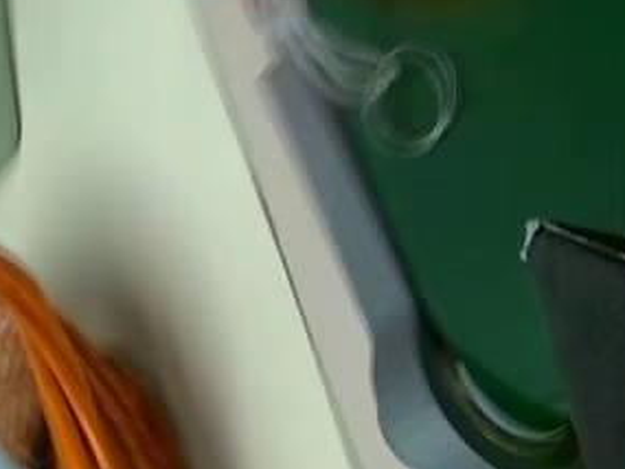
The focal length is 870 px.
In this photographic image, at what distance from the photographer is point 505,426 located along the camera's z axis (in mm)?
150

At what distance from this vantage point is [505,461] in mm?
150

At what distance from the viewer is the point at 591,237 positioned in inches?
3.86

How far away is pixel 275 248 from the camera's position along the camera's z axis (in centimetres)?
29.2

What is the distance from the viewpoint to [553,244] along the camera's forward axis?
10.4 centimetres

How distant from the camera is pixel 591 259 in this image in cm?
9.6

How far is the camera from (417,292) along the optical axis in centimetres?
15.7

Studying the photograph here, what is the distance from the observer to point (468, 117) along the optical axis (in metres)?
0.150
